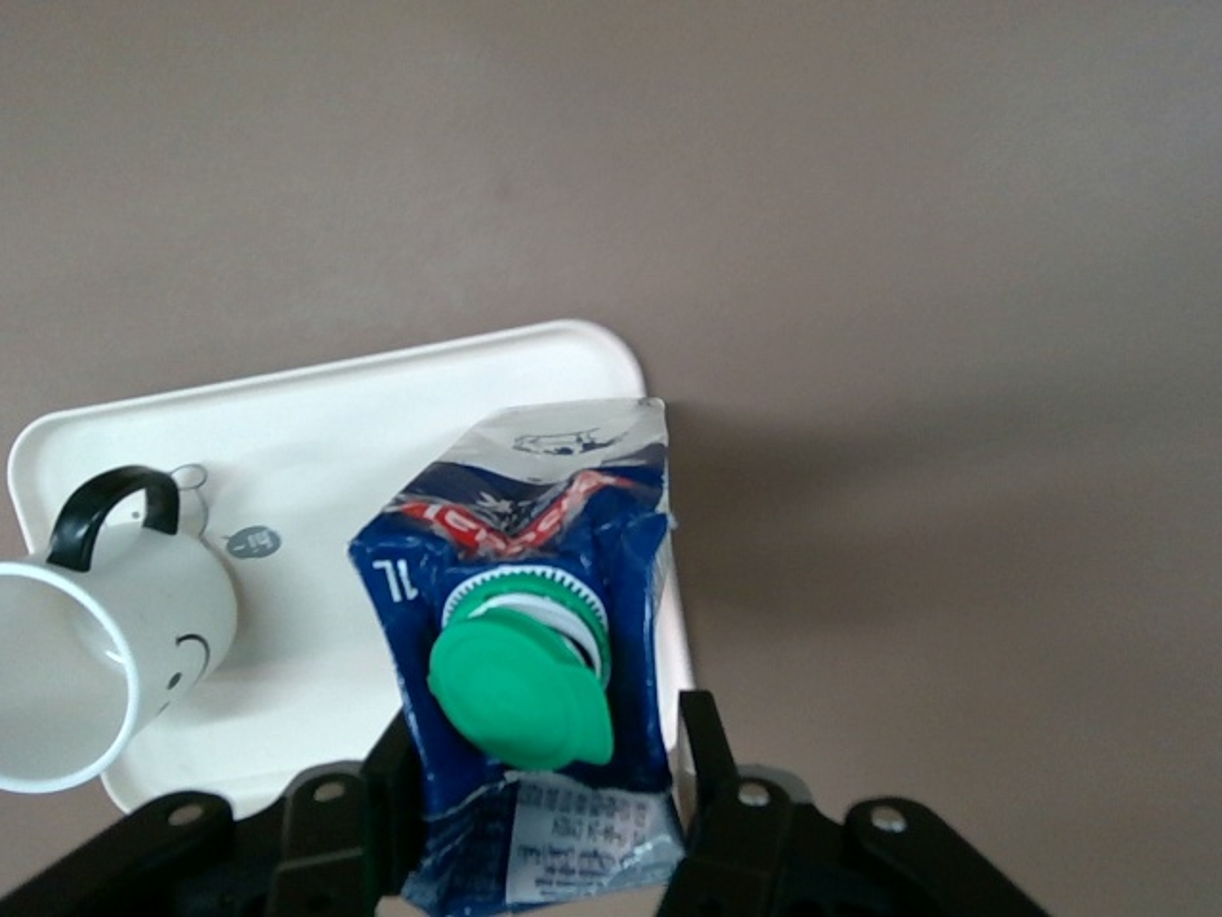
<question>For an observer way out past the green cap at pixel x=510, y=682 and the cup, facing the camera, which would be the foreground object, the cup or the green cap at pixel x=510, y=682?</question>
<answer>The cup.</answer>
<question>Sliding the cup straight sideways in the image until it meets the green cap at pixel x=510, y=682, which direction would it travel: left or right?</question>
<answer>Right.</answer>
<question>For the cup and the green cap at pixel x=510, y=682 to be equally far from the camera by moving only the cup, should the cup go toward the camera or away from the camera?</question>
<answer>Toward the camera.</answer>
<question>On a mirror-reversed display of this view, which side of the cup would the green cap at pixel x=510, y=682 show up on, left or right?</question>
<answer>Left.</answer>
